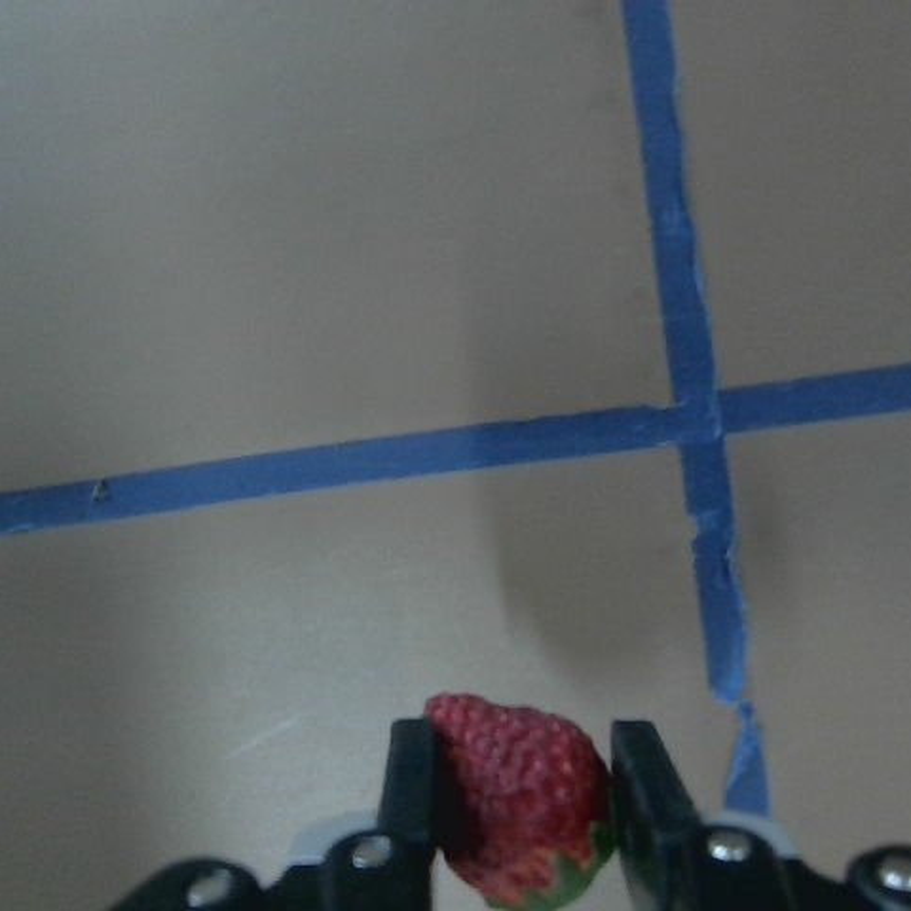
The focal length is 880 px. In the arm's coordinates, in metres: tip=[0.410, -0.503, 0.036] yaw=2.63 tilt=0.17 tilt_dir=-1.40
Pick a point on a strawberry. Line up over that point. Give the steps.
Strawberry: at (520, 798)
Going straight down, the gripper lands at: (523, 775)
Error right in the picture ~ 0.001 m
Error up in the picture ~ 0.003 m
Picture right, in the arm's axes = (cos(yaw), sin(yaw)) = (cos(2.63), sin(2.63)) = (-0.872, 0.490)
Picture up, in the arm's axes = (-sin(yaw), cos(yaw)) = (-0.490, -0.872)
Move = error right * picture right + error up * picture up = 0.001 * (-0.872, 0.490) + 0.003 * (-0.490, -0.872) = (-0.002, -0.002) m
New position = tip + move = (0.410, -0.503) + (-0.002, -0.002) = (0.408, -0.505) m
Length of the move = sqrt((-0.002)**2 + (-0.002)**2) = 0.003 m
Lined up to begin with (within 0.02 m)? 0.003 < 0.02, so yes
